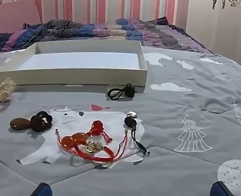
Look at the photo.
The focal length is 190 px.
> Report the depth value at the point at x=55, y=9. (Unit: meters)
Roughly 2.77 m from the viewpoint.
> What depth would a depth sensor at the camera report for the point at x=29, y=6 in meters?
Close to 2.50 m.
> Work out how far the white tray near x=73, y=74 is from the camera's viewpoint. (Unit: meters)
The camera is 0.36 m from the white tray near x=73, y=74.
> What is the Euclidean distance between the point at x=93, y=187 and the white tray near x=73, y=74 in meters?
Just about 0.23 m.
